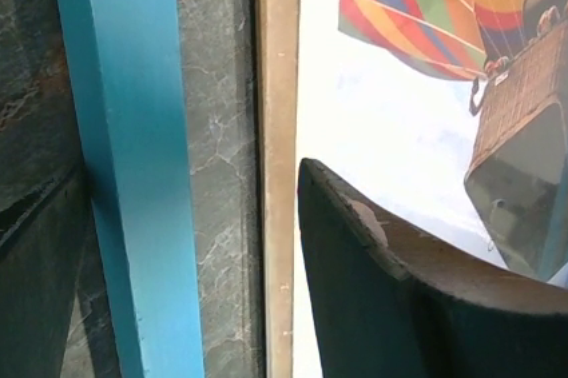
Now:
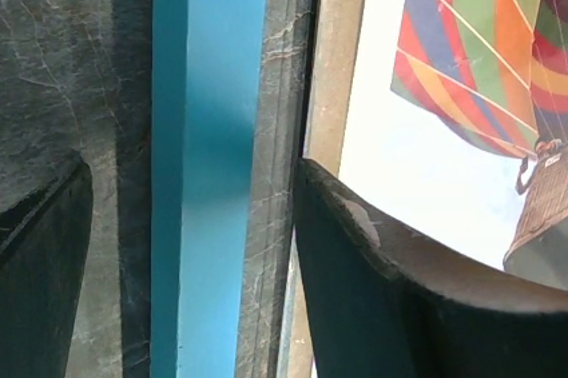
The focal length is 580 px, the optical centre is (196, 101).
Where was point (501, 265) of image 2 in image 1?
[463, 187]
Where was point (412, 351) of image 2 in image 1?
on the gripper
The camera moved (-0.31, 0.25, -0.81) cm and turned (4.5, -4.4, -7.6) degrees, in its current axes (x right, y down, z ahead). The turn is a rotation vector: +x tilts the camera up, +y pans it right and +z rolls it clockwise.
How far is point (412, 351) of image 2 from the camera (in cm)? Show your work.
In image 1: it moves with the camera, so can't triangulate
Estimated depth ≈ 6.6 cm
